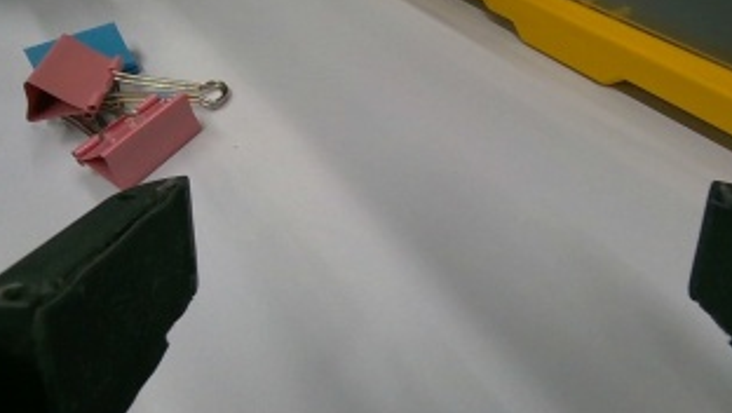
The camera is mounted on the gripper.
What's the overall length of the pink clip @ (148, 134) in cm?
4.3
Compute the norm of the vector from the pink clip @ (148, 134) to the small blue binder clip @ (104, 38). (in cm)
8.2
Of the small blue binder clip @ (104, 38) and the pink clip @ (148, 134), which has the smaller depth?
pink clip
